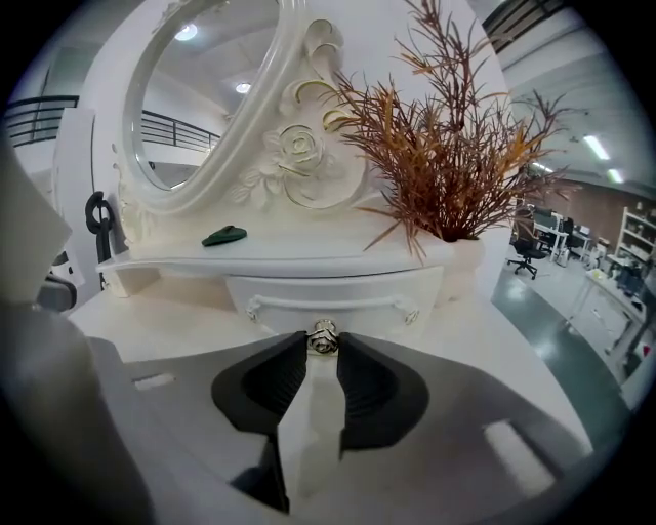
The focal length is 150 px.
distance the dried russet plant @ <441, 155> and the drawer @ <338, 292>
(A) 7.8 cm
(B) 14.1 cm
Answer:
B
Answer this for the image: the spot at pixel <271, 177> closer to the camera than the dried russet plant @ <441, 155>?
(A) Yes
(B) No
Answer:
B
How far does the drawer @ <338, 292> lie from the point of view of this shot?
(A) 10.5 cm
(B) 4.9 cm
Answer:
A
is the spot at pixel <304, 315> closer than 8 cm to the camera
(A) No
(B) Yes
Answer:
A
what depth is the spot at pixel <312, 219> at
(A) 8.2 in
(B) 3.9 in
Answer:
A
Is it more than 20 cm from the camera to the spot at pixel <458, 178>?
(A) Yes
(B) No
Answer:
B
